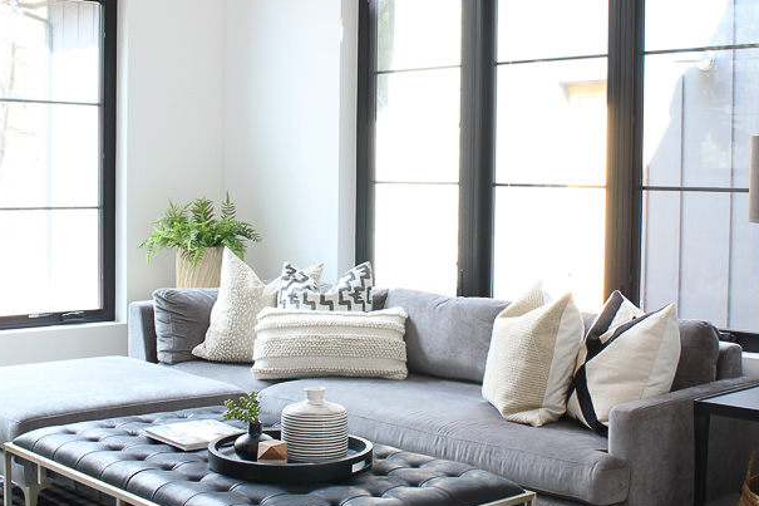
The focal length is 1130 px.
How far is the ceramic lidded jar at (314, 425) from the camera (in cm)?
306.2
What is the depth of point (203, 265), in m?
6.06
